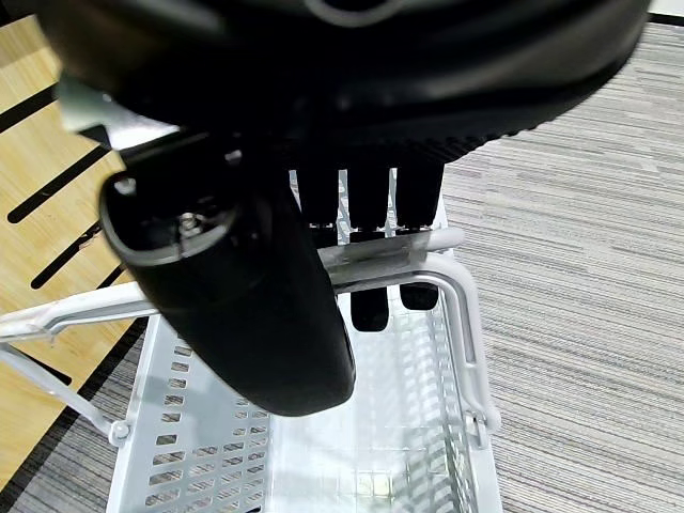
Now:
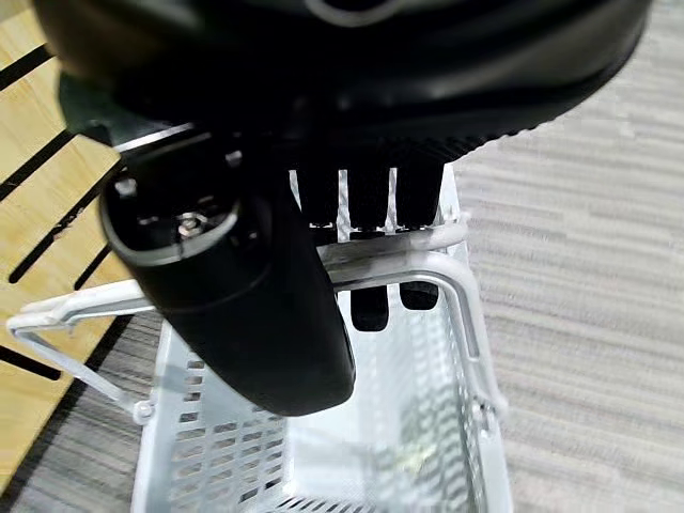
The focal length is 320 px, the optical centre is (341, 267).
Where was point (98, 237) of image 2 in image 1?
hidden
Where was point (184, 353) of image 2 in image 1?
[200, 374]
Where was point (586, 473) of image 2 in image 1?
out of view
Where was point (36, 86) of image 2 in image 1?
hidden
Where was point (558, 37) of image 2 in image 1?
on the gripper
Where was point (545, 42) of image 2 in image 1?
on the gripper
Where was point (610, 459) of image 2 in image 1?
out of view
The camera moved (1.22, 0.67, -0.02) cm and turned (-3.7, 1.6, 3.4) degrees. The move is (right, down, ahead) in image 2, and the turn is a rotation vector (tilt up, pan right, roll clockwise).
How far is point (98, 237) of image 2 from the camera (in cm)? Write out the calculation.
Same point in image 1: hidden, so can't triangulate
Estimated depth ≈ 54.8 cm
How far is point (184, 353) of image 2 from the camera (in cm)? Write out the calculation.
Same point in image 1: (200, 374)
Lens distortion: small
Corrected for the turn = (200, 374) rotated by (3.7, -1.6, -3.4) degrees = (198, 361)
Disparity in x = 198 − 184 = 14 px
Pixels from centre = 198 − 341 = -143 px
Depth = (focal length × move right − pixels from centre × move ahead) / disparity = (320 × 1.22 − (-143) × (-0.02)) / 14 = (390.4 − 2.86) / 14 = 387.54 / 14 = 27.7 cm
